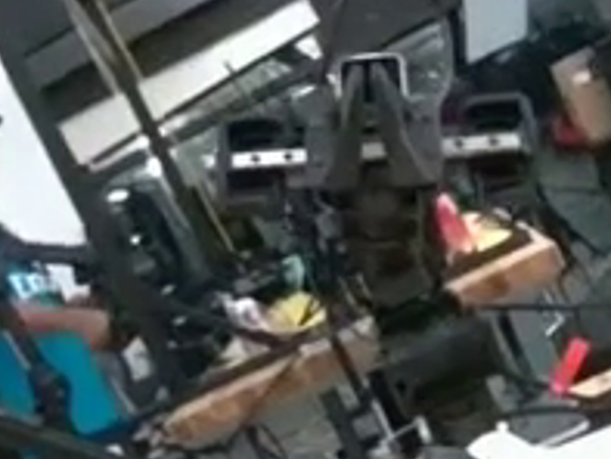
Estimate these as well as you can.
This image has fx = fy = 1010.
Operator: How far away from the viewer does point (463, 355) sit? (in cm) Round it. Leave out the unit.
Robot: 72
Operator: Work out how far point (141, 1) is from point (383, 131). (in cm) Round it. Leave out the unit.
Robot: 408
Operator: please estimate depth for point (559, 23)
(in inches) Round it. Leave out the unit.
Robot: 165
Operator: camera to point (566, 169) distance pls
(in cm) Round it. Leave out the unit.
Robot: 403
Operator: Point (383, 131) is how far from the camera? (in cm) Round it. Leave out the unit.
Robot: 55
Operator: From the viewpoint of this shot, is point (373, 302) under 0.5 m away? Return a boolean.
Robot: false
